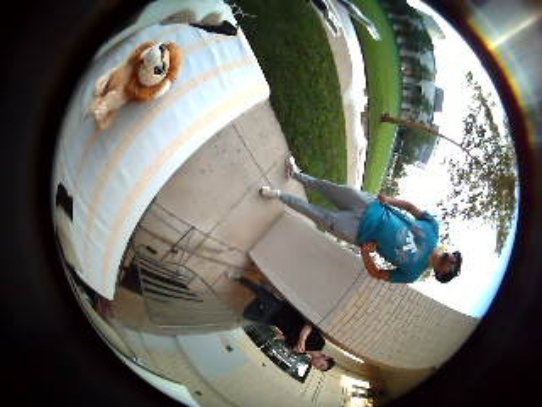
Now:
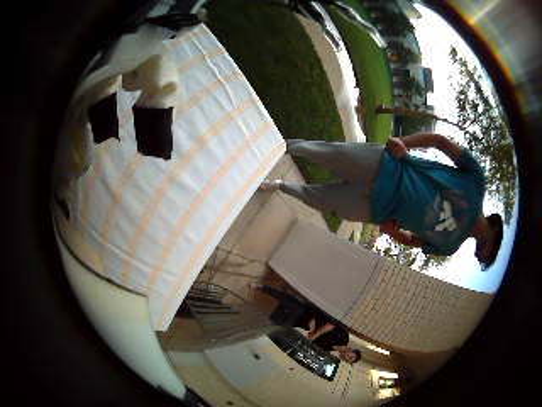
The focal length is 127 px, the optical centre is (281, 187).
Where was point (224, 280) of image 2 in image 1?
[199, 265]
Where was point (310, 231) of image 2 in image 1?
[297, 226]
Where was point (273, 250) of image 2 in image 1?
[255, 239]
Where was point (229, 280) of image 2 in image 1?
[204, 266]
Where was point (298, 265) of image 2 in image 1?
[280, 260]
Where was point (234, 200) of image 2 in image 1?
[183, 136]
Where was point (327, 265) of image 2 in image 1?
[310, 264]
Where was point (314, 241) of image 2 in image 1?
[299, 237]
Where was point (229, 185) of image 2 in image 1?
[180, 113]
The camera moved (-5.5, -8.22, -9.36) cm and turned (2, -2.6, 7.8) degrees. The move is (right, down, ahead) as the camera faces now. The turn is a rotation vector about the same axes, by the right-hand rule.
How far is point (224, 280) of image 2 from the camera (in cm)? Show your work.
In image 1: (199, 265)
Lens distortion: too large to triangulate
Estimated depth ≈ 116.5 cm
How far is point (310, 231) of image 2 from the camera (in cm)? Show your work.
In image 1: (297, 226)
Lens distortion: small
Without the rotation = (297, 226) rotated by (-2, 2.6, -7.8) degrees = (309, 228)
Shift in y = 228 - 231 = -3 px, too small to triangulate
Estimated depth ≈ 160.0 cm
